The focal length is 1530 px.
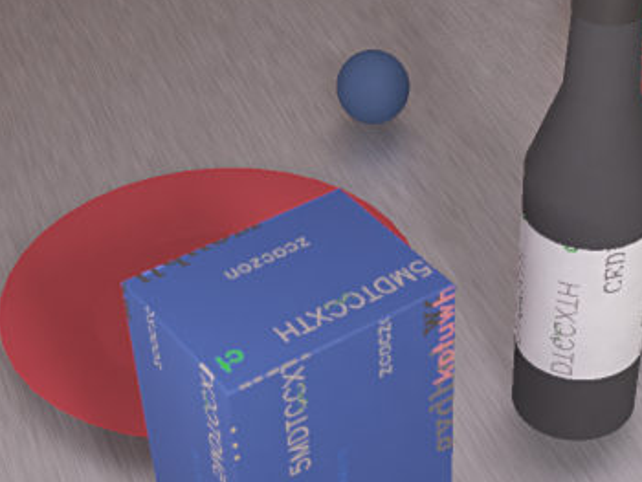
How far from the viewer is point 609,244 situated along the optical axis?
63.7 cm

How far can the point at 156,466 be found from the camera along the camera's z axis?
0.597 meters

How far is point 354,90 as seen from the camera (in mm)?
898

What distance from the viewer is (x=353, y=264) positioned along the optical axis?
54.4 centimetres

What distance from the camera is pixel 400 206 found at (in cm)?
86.0

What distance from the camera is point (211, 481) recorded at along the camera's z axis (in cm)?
54.5

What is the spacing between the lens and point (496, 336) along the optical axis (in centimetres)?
77.1

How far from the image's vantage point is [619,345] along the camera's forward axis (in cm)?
67.7

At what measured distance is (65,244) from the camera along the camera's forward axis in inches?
32.46
